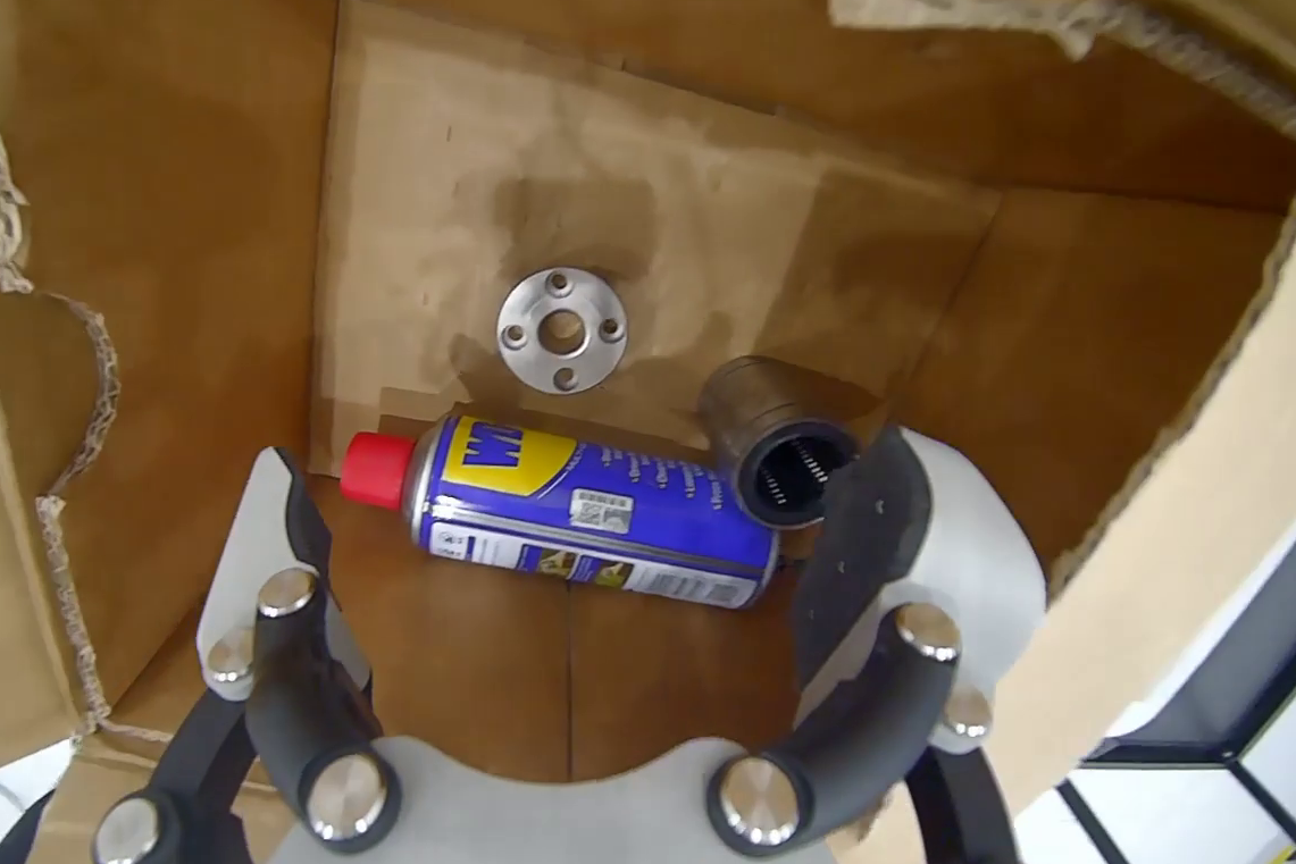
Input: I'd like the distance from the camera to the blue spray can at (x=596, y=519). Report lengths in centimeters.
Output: Approx. 22.8 cm.
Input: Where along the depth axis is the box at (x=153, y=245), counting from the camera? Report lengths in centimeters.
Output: Approx. 13.8 cm.
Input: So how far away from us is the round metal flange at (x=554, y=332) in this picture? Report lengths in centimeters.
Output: Approx. 24.3 cm.
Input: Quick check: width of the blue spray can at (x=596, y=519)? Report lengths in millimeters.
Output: Approx. 60 mm.
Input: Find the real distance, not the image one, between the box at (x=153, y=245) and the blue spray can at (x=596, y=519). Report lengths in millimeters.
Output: Approx. 172 mm.
